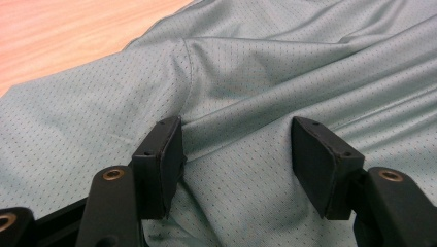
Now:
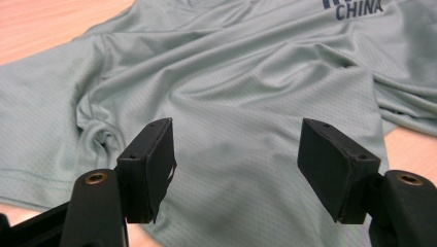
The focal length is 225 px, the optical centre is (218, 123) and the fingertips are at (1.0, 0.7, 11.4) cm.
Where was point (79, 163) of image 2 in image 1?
out of view
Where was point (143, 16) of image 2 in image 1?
[236, 6]
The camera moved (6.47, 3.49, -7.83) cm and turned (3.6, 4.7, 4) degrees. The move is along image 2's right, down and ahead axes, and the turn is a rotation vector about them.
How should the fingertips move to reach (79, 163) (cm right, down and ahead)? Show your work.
Match in image 1: out of view, so can't triangulate
Estimated depth: about 16.2 cm
Right of the camera = (x - centre x) * depth / focal length = (79 - 218) * 16.2 / 225 = -10.0 cm
Down from the camera = (y - centre y) * depth / focal length = (163 - 123) * 16.2 / 225 = 2.9 cm
Offset = (right, down, depth) - fingertips = (-10.0, 2.9, 16.2) - (1.0, 0.7, 11.4) = (-11.0, 2.2, 4.8) cm
Between the fingers? no
